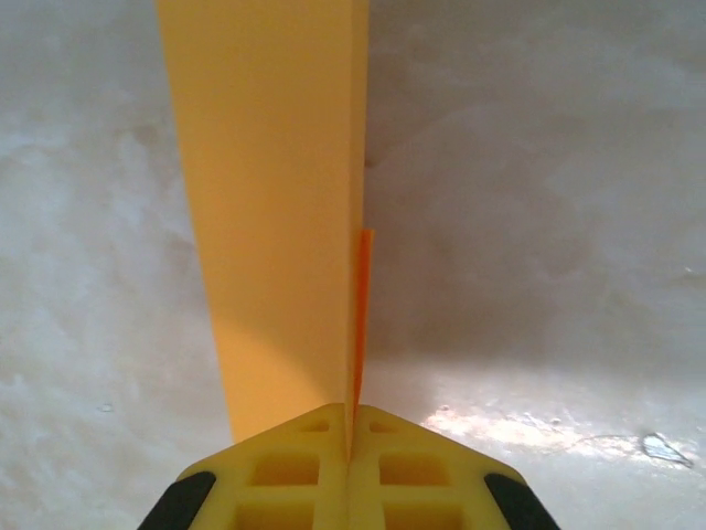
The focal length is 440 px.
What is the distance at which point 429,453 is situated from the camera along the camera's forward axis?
0.071 metres

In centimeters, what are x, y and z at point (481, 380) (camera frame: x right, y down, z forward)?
(3.8, 3.1, 12.1)

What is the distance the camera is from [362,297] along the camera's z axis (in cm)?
12.7

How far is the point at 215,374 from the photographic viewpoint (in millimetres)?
146

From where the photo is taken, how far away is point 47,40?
0.143 m

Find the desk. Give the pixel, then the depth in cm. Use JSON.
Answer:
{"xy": [552, 221], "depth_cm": 10.9}

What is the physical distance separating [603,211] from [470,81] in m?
0.046

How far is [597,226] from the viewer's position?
0.106m

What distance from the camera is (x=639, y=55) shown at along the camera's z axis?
9.8 cm

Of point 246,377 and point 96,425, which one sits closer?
point 246,377

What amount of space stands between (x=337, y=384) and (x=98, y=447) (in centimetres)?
10.6

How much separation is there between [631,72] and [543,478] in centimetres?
10.7

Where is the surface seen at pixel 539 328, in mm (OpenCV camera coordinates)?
(51, 16, 114)

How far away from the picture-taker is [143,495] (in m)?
0.165

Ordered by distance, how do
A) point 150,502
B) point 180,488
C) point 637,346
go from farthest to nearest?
point 150,502
point 637,346
point 180,488

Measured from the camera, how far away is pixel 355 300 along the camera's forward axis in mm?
127

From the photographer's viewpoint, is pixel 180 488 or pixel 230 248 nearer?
pixel 180 488

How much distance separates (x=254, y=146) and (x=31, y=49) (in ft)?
0.294
